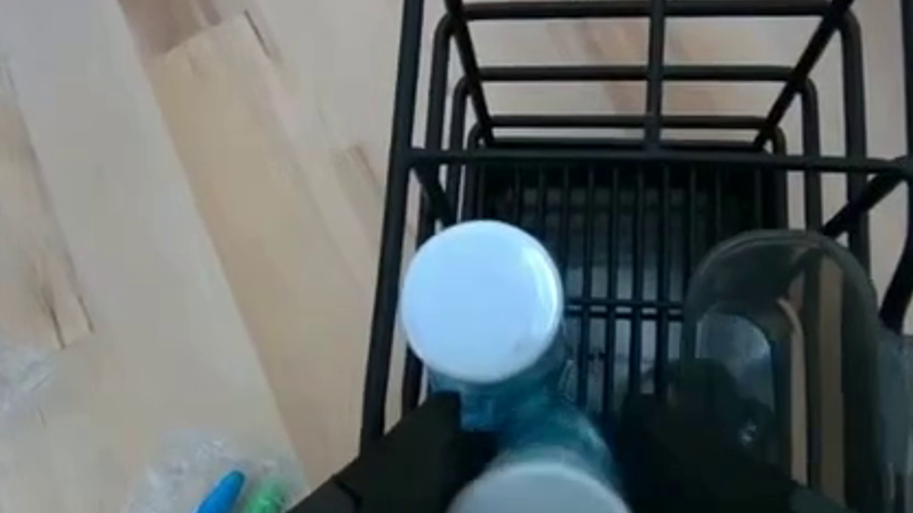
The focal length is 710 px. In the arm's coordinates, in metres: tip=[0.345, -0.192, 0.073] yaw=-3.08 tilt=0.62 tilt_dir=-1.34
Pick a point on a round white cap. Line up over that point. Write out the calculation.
Round white cap: pixel (483, 308)
Spot straight below the gripper: (544, 419)
Gap right in the image ≈ -0.007 m
Gap up in the image ≈ 0.012 m
Image right, in the arm's axes = (cos(yaw), sin(yaw)) = (cos(-3.08), sin(-3.08)) = (-0.998, -0.062)
Image up, in the arm's axes = (-sin(yaw), cos(yaw)) = (0.062, -0.998)
Move = gap right * image right + gap up * image up = -0.007 * (-0.998, -0.062) + 0.012 * (0.062, -0.998) = (0.008, -0.012) m
New position = tip + move = (0.345, -0.192) + (0.008, -0.012) = (0.353, -0.204) m
Distance to move = sqrt(0.008^2 + (-0.012)^2) = 0.014 m
Lined up before moving (within 0.02 m)? 0.014 < 0.02, so yes
